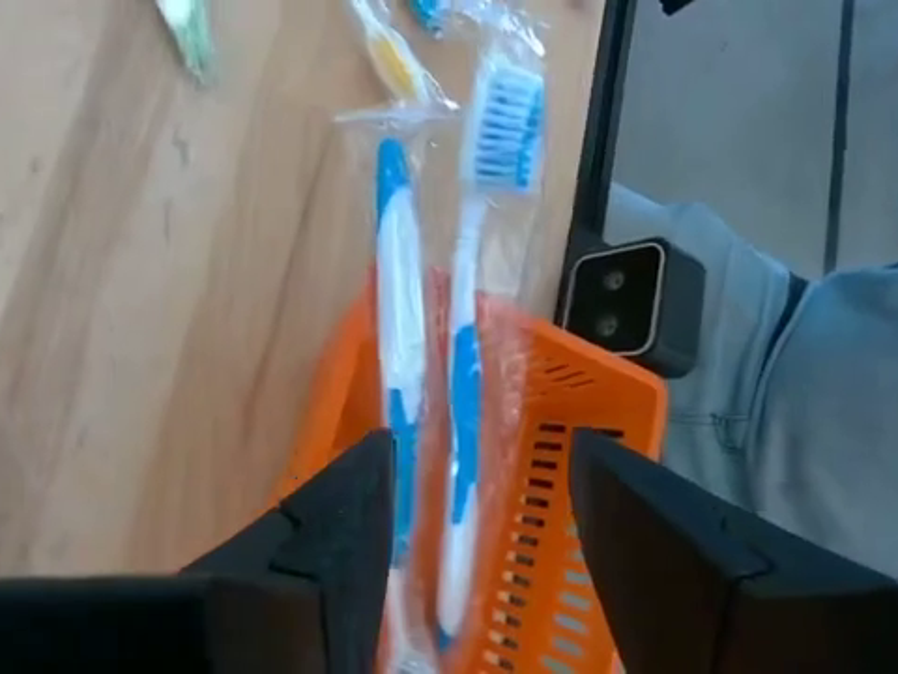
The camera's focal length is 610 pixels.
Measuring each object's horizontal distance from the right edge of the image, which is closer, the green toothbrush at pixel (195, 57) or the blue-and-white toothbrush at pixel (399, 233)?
The blue-and-white toothbrush.
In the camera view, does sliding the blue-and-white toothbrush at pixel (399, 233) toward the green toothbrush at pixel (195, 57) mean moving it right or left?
Left.
